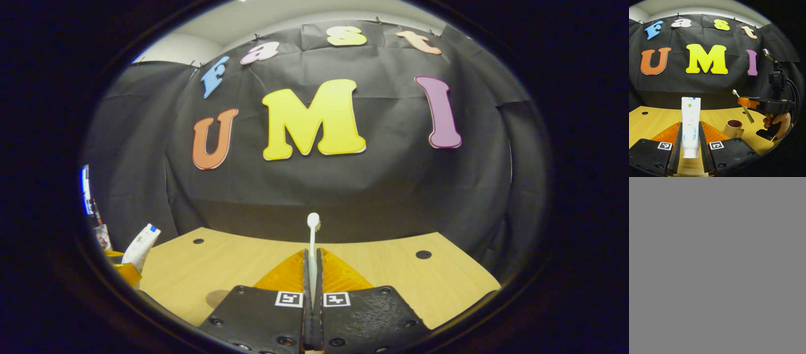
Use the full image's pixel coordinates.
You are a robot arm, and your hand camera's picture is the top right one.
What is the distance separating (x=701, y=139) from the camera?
0.262 ft

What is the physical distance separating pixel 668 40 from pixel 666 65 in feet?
0.97

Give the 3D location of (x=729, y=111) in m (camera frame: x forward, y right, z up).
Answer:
(0.654, 0.111, -0.219)

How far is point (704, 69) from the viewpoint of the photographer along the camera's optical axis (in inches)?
23.96

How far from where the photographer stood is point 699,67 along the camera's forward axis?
1.953 feet

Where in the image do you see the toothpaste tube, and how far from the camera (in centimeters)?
[690, 123], 11.3 centimeters

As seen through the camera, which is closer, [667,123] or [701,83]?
[667,123]

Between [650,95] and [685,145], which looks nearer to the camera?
[685,145]

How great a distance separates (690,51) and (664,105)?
55.4cm

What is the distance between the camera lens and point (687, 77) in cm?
56.2

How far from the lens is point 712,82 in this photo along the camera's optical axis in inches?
24.90

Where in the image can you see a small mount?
(776, 78)

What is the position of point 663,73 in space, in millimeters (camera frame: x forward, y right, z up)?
(488, -400, 139)

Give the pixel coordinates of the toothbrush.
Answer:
(743, 106)

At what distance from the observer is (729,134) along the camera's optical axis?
0.921 ft

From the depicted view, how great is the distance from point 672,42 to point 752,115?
1.00m

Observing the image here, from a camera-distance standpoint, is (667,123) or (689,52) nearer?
(667,123)

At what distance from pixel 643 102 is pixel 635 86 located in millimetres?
184

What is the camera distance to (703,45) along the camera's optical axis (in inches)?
23.13

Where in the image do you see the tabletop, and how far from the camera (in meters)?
[638,125], 0.201 meters

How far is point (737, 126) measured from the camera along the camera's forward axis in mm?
321
